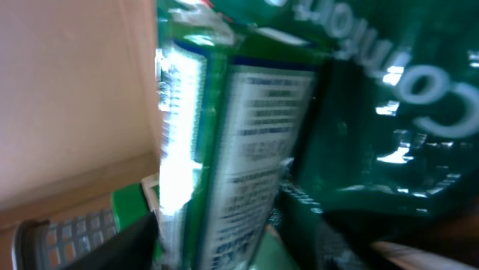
fingertip-to-package @ column 240, row 68 displacement (mm) = 1 to the right, 63 up, 21 back
